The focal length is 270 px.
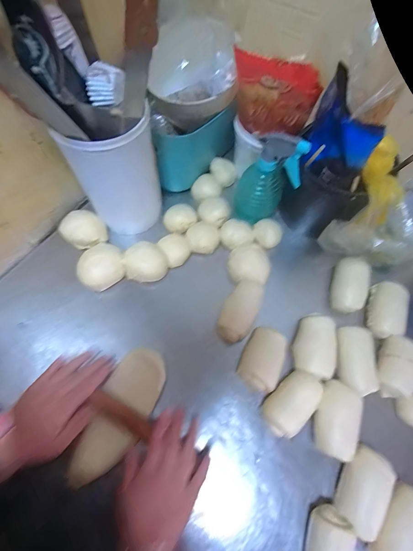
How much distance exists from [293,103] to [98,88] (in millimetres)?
265

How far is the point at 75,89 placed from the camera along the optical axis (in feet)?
1.092

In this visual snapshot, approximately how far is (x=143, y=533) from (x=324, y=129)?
0.560m

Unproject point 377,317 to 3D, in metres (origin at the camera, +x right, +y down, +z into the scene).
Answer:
(0.283, 0.070, 0.447)

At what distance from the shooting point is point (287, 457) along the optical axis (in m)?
0.380

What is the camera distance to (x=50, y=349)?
42.7cm

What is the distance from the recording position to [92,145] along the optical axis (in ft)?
1.069

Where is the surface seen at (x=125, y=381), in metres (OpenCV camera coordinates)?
(-0.121, 0.159, 0.404)

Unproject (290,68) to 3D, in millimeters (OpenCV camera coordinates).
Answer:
(108, -266, 347)

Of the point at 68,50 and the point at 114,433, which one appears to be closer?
the point at 68,50

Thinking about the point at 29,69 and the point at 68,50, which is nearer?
the point at 29,69

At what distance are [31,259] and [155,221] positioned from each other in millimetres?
232

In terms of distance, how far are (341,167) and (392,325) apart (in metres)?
0.264

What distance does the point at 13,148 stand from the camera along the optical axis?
0.373 meters

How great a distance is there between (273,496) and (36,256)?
0.535 m

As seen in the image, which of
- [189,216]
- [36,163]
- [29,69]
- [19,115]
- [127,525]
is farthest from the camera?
[189,216]

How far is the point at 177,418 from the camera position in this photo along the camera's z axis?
0.380m

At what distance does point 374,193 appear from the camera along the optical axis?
1.276ft

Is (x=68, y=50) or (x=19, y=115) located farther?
(x=19, y=115)

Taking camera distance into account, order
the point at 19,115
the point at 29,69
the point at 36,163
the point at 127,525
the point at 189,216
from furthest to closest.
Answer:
the point at 189,216, the point at 36,163, the point at 19,115, the point at 127,525, the point at 29,69

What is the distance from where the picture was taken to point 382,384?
40.6 cm

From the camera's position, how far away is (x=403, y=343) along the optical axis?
1.365 ft

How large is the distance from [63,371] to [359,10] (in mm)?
620
